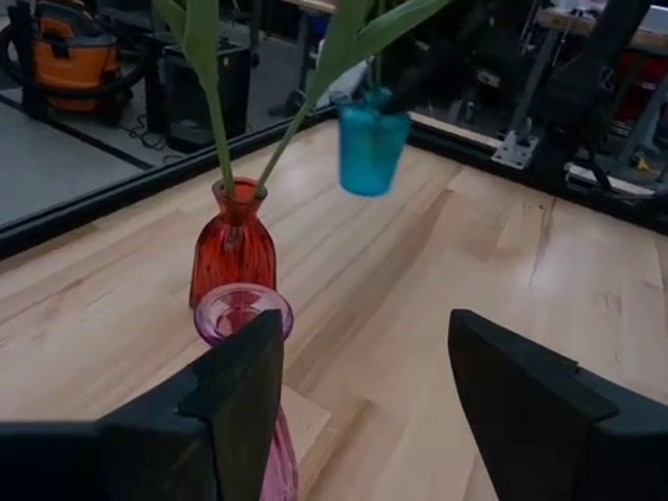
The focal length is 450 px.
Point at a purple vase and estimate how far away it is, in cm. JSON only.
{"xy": [231, 305], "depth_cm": 16.3}
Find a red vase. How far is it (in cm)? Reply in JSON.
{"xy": [234, 245], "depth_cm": 31.8}
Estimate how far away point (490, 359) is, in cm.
8.4
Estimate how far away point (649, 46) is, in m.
2.167
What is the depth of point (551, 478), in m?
0.067
